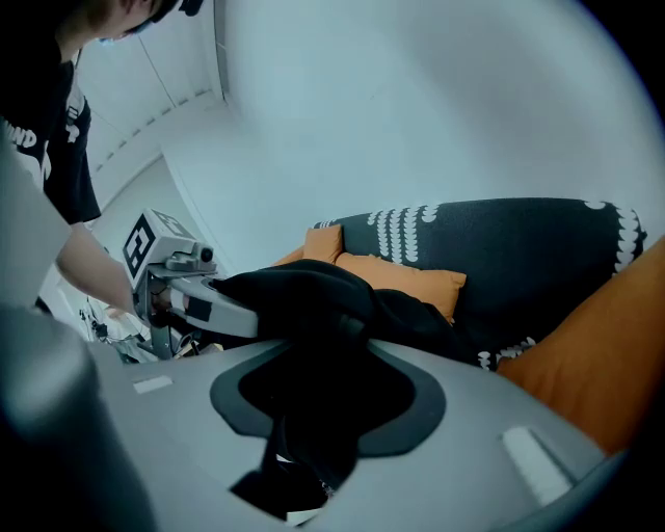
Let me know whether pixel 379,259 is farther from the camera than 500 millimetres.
yep
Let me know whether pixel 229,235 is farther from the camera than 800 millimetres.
yep
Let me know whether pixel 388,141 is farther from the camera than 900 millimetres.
nope
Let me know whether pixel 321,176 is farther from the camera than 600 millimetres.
yep
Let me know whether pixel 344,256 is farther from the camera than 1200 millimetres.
nope
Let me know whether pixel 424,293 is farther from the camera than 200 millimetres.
yep
